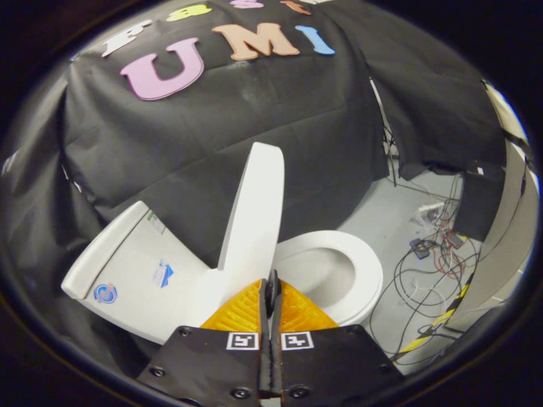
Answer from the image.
Query: Kindly provide the distance between the small square black-and-white marker near (242, 341) and the toilet seat near (353, 254). Use cm.
Result: ~37.3 cm
Query: farther from camera: the toilet tank near (132, 265) than the toilet seat near (353, 254)?
Result: No
Query: Judging from the image, how far is the toilet tank near (132, 265) from the grey floor near (392, 209) in cm?
Result: ~121.6 cm
Query: closer to camera: the small square black-and-white marker near (242, 341) or the surface at (171, 161)?
Result: The small square black-and-white marker near (242, 341)
